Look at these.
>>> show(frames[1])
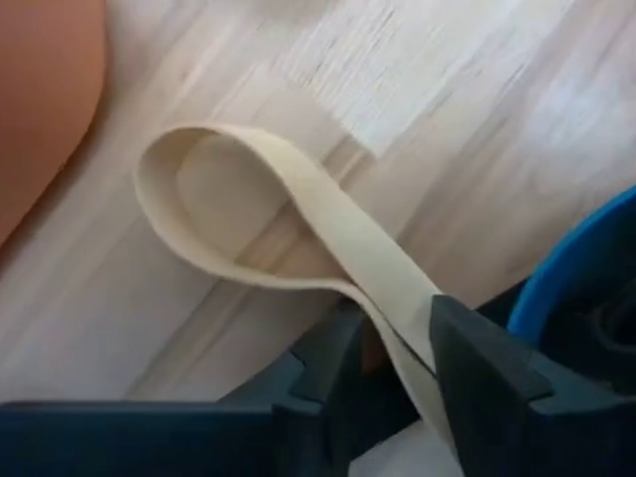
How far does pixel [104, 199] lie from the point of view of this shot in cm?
12.6 centimeters.
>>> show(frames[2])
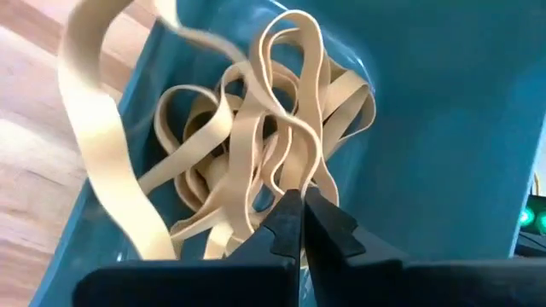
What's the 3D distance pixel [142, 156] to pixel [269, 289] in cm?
16.0 centimeters.
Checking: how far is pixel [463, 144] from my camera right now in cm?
17.2 centimeters.
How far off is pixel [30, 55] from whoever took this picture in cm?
15.2 centimeters.
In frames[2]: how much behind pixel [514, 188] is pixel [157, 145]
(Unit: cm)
3.1 centimeters.
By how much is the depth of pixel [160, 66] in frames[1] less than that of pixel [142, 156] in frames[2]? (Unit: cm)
5.0 centimeters.
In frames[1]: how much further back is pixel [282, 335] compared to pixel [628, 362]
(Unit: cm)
3.2 centimeters.
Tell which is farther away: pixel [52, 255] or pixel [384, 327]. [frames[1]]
Pixel [52, 255].
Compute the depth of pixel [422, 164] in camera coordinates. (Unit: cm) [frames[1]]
10.9 centimeters.
